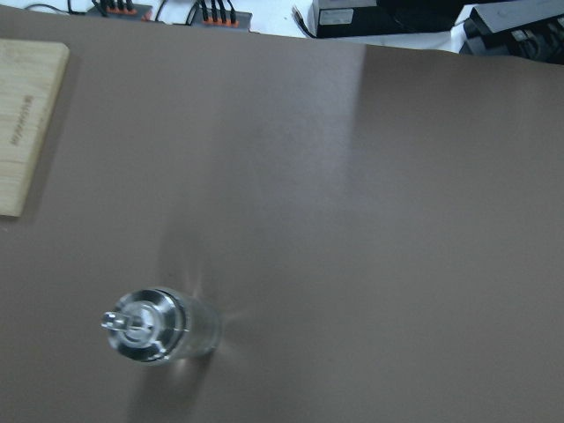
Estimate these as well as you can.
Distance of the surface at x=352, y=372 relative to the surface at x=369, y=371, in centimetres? approx. 1.9 centimetres
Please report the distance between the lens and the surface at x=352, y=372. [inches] approx. 17.0 inches
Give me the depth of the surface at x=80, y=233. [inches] approx. 18.9 inches
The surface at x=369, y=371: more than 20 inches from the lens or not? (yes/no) no
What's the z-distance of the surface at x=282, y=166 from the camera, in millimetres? approx. 499 millimetres
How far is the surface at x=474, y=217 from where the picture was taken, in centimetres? approx. 47.9 centimetres
